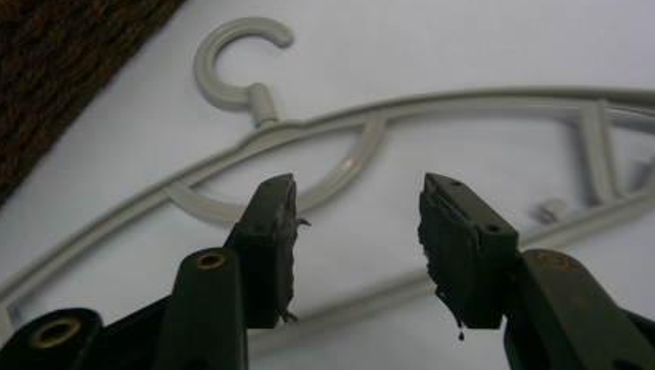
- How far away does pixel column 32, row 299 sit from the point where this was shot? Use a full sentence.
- In this image, the depth of pixel column 32, row 299 is roughly 7.1 inches.
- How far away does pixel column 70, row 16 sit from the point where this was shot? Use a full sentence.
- In this image, the depth of pixel column 70, row 16 is roughly 6.9 inches.
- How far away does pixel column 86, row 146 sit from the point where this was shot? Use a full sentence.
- In this image, the depth of pixel column 86, row 146 is roughly 8.0 inches.
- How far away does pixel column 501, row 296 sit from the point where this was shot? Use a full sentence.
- In this image, the depth of pixel column 501, row 296 is roughly 2.9 inches.
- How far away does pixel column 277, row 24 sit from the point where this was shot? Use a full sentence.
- In this image, the depth of pixel column 277, row 24 is roughly 8.4 inches.
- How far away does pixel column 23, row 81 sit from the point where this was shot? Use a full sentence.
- In this image, the depth of pixel column 23, row 81 is roughly 6.8 inches.
